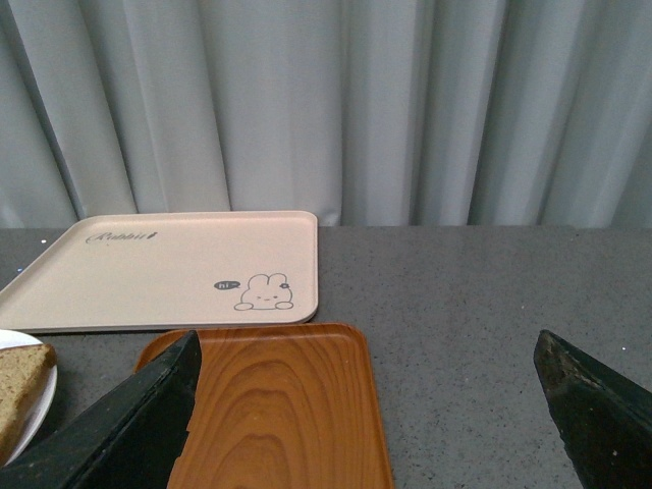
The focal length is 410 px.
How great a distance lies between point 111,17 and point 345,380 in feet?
1.704

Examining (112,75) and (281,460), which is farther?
(112,75)

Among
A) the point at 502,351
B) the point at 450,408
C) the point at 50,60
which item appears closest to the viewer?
the point at 450,408

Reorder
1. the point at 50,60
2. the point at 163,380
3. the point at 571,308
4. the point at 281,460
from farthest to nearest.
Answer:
the point at 50,60, the point at 571,308, the point at 281,460, the point at 163,380

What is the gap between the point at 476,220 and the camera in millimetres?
683

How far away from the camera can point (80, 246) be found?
0.602m

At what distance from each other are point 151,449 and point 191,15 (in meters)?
0.541

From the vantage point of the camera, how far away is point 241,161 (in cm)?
61.1

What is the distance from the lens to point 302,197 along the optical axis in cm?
63.5

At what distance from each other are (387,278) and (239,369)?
0.225 m

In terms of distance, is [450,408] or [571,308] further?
[571,308]

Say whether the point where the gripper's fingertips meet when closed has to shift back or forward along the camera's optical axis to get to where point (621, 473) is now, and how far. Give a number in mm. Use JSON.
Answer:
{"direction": "back", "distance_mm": 27}

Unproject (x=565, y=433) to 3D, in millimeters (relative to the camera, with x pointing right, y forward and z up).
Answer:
(52, 88, -40)

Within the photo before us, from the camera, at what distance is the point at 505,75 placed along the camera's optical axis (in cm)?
56.9

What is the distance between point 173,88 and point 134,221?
234 mm

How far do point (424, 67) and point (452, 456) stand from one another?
0.470 meters

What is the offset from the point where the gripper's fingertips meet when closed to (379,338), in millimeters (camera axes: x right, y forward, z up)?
(48, 329, -72)

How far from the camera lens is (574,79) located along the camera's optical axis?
54.7 cm

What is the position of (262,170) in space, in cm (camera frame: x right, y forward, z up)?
(-9.7, 61.7, 12.0)

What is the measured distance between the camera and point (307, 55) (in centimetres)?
51.9

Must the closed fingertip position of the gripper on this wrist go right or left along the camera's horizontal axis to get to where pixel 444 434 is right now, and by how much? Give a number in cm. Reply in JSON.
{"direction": "right", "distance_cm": 9.0}

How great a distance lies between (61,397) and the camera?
0.369 metres

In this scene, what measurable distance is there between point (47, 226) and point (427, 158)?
62.3 cm

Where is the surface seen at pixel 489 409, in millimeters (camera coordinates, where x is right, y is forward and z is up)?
(143, 354, -140)

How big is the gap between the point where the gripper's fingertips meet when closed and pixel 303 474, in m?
0.251

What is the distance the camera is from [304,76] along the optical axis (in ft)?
1.751
